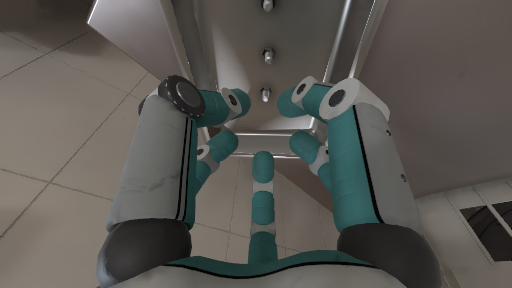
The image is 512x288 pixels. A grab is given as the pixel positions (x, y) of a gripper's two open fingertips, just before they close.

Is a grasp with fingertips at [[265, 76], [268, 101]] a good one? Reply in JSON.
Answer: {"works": true}

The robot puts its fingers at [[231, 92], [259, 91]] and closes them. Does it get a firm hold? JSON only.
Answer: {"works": false, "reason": "finger_hits_object"}

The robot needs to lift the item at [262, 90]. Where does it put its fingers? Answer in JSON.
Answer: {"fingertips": [[252, 92], [280, 90]]}

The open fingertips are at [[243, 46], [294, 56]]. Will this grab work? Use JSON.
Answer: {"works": true}

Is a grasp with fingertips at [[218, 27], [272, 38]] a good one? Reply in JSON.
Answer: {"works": false, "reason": "slips"}

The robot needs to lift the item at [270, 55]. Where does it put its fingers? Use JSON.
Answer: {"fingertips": [[268, 66], [270, 35]]}

